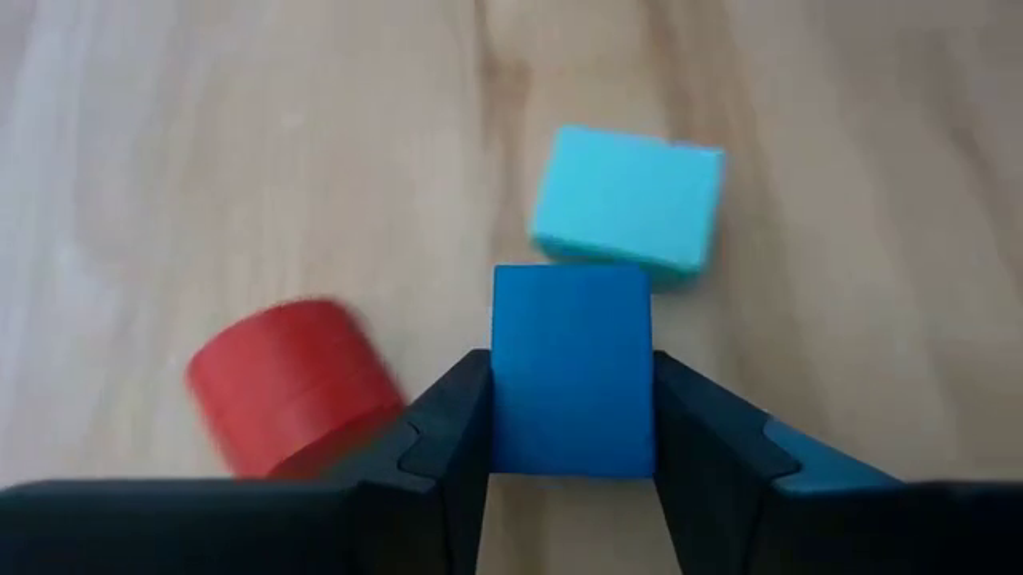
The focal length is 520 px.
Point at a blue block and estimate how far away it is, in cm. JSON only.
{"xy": [569, 341], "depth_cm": 9.4}
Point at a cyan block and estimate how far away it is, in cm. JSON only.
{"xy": [627, 205], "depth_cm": 10.8}
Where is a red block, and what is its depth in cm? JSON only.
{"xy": [290, 380], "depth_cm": 9.8}
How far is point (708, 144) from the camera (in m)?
0.132
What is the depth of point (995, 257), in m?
0.117
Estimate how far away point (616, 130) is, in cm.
13.5
